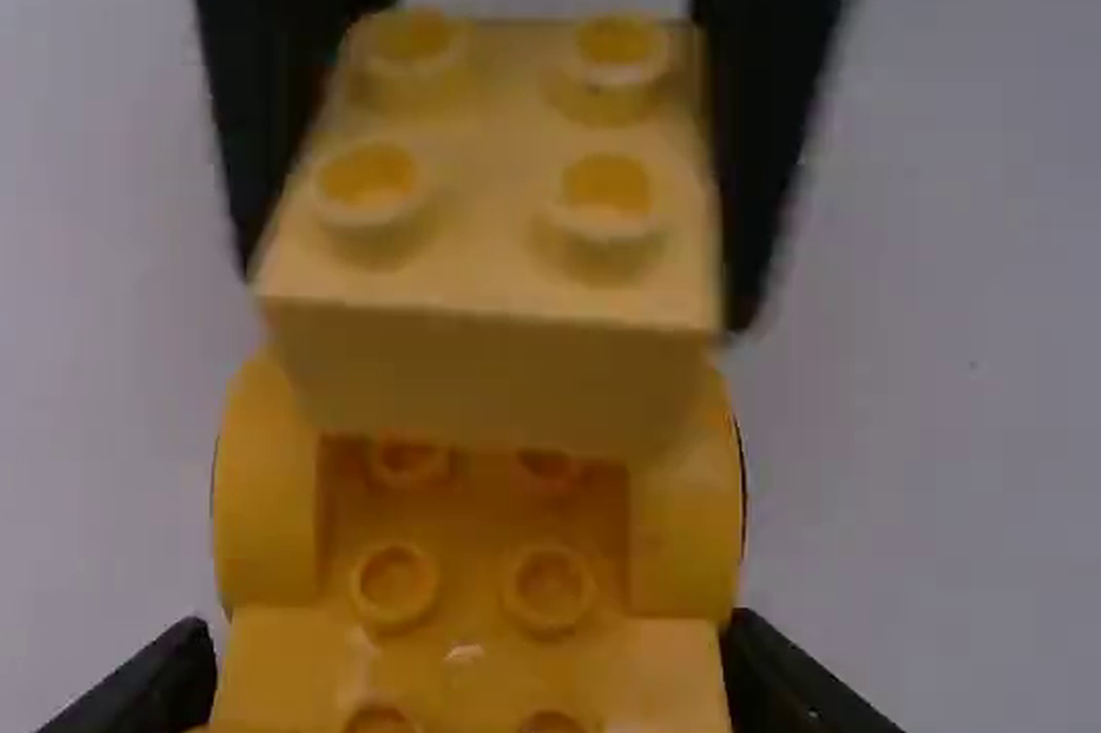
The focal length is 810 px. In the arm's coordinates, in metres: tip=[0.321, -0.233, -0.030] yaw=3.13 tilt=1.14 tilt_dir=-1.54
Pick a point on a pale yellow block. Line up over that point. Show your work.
Pale yellow block: pixel (496, 331)
Where the gripper would land: (465, 660)
Error right in the image ≈ 0.007 m
Error up in the image ≈ 0.007 m
Image right, in the arm's axes = (cos(yaw), sin(yaw)) = (cos(3.13), sin(3.13)) = (-1.000, 0.012)
Image up, in the arm's axes = (-sin(yaw), cos(yaw)) = (-0.012, -1.000)
Move = error right * image right + error up * image up = 0.007 * (-1.000, 0.012) + 0.007 * (-0.012, -1.000) = (-0.007, -0.007) m
Target = tip + move = (0.321, -0.233) + (-0.007, -0.007) = (0.314, -0.240) m
Length of the move = sqrt((-0.007)^2 + (-0.007)^2) = 0.010 m
Lined up before moving (within 0.02 m)? 0.010 < 0.02, so yes
